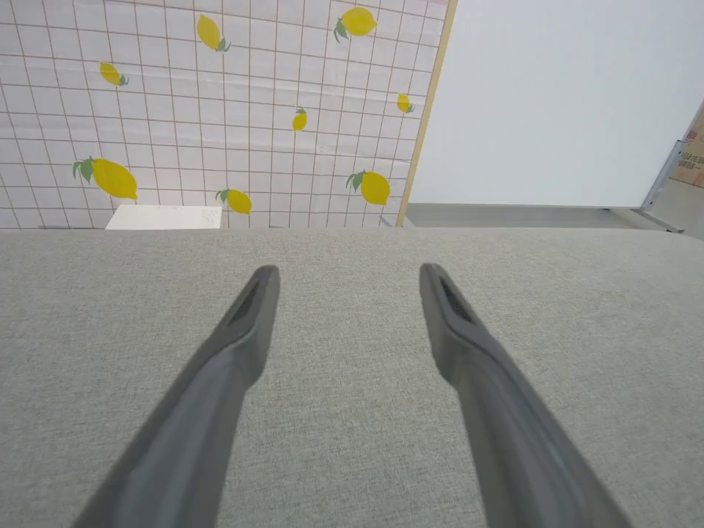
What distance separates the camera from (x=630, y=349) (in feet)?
0.95

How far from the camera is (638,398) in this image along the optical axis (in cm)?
24.8

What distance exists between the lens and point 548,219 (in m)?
1.42

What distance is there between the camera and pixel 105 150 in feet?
2.33

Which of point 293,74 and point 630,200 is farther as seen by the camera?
point 630,200

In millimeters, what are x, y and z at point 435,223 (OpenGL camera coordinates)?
(286, 144, -1276)

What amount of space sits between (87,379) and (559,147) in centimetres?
141.3

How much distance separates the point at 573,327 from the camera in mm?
301

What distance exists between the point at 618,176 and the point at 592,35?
1.862ft

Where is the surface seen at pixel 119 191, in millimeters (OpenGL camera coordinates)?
(-517, 161, -768)

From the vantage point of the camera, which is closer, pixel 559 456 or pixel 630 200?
pixel 559 456

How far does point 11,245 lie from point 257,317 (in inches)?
13.35

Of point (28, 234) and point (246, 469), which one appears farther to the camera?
point (28, 234)

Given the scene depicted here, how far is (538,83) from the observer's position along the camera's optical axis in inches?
42.26

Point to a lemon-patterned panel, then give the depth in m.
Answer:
(160,109), 0.697 m

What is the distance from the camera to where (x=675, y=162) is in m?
1.38

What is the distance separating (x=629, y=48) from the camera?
3.559ft

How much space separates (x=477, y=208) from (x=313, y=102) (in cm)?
75.3
